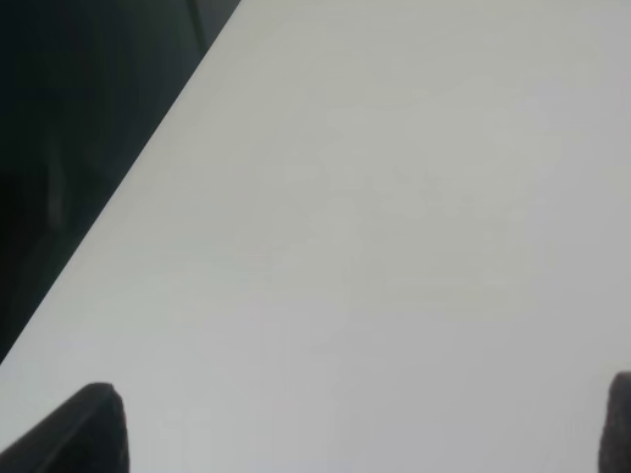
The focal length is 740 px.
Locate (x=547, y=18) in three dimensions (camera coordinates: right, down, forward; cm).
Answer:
(18.8, -17.7, 60.0)

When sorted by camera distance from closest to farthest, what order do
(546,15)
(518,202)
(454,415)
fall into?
(454,415)
(518,202)
(546,15)

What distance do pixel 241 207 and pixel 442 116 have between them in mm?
164

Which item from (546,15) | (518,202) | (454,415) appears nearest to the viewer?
(454,415)

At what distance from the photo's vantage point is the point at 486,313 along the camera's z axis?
43.3cm

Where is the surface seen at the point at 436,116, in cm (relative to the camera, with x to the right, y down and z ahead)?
(8.8, -8.8, 53.8)

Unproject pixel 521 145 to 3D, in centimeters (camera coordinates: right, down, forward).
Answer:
(14.4, -6.3, 51.5)

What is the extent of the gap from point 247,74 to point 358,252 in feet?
0.641

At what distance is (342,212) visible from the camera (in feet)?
1.597

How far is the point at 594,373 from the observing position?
15.99 inches

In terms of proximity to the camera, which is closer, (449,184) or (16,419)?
(16,419)

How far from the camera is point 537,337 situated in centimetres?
42.2

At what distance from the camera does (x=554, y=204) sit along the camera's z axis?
0.481m

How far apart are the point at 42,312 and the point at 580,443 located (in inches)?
12.33

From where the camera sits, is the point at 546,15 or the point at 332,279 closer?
the point at 332,279

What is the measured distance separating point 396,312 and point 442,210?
8.5 centimetres

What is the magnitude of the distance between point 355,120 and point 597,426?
10.46 inches

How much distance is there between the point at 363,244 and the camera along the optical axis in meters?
0.470

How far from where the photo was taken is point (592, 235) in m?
0.463

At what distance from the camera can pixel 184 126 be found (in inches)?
21.55

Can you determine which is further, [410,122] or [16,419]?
[410,122]

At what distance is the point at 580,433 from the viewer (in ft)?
1.266

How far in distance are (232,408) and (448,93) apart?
28.8 cm
